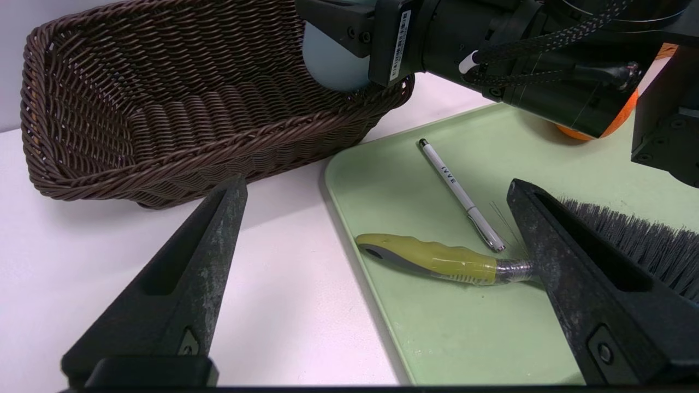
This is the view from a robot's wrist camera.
In camera coordinates, the dark basket at (218, 109) has a depth of 38.9 cm.
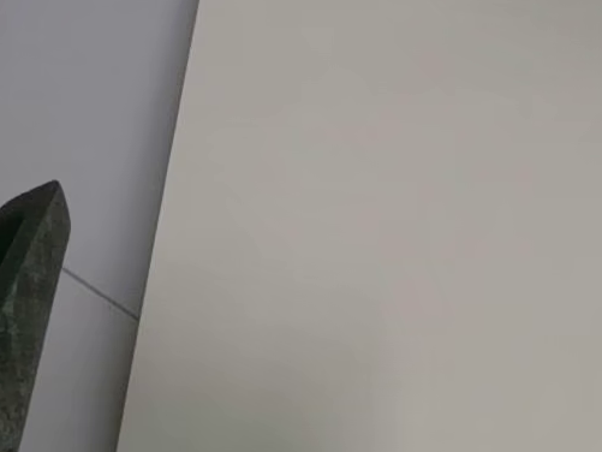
In camera coordinates, point (118, 429) has a depth of 42.4 cm.
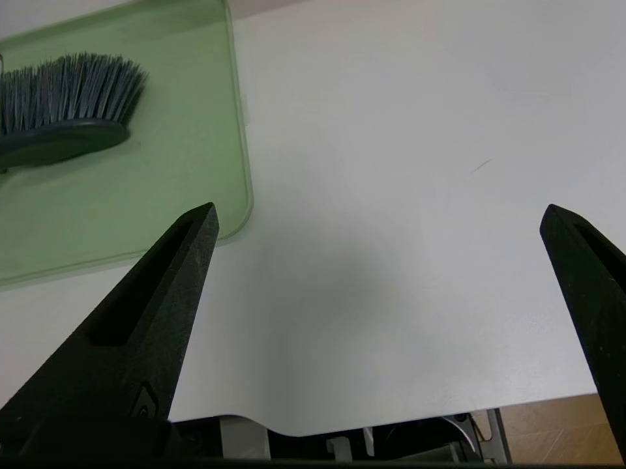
In camera coordinates, the white worktop at (443, 130) has a depth of 35.9 cm.
